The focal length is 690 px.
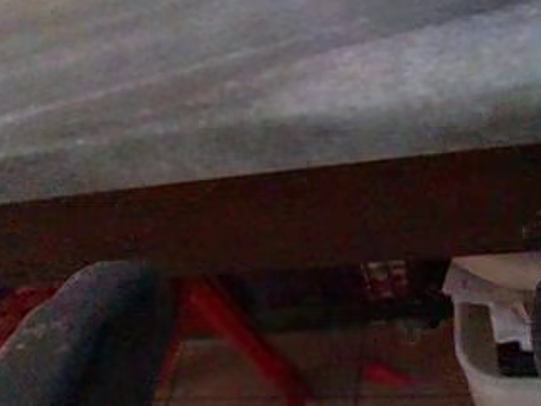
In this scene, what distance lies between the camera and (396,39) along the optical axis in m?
0.16

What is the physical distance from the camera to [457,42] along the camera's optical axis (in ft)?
0.49

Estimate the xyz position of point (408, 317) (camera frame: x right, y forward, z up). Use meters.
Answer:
(0.186, 0.918, -0.156)

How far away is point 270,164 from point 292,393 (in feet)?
2.57

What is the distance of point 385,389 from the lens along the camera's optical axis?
88.6 centimetres

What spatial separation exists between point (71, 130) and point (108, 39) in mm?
38

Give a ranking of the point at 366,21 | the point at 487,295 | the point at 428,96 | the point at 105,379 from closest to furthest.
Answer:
the point at 105,379 → the point at 428,96 → the point at 366,21 → the point at 487,295

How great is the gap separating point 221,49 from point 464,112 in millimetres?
66

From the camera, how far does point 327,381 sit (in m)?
0.92

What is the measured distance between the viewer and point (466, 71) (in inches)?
5.56

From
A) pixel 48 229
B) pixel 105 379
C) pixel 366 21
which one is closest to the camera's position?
pixel 105 379

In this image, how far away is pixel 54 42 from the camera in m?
0.21

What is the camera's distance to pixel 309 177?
0.16 m

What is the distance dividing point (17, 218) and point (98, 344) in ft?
0.43

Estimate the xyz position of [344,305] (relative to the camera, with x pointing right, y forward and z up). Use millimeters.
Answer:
(100, 936, -142)

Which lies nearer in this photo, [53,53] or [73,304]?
[73,304]

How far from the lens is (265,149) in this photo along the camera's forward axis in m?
0.16

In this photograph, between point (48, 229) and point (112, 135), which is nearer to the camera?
point (112, 135)

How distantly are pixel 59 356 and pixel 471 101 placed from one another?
9.9 centimetres

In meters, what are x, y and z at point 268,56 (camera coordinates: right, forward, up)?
(0.000, 0.168, 0.034)

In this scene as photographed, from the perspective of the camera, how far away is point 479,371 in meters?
0.68

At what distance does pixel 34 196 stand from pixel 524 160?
0.12 m

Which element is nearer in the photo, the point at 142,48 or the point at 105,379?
the point at 105,379
